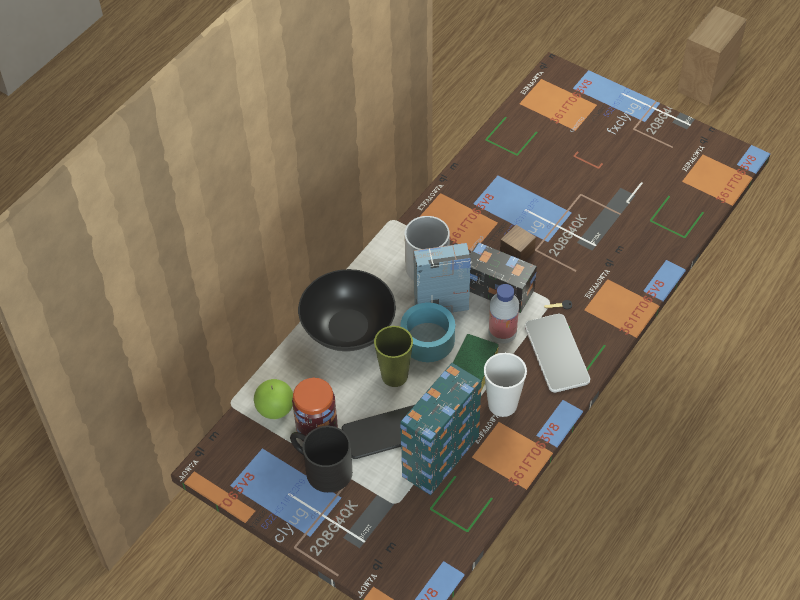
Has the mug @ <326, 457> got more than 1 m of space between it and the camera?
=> yes
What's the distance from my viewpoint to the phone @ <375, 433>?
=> 2.49 m
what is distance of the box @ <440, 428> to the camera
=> 2.29 m
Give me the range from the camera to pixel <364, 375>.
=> 2.57 m
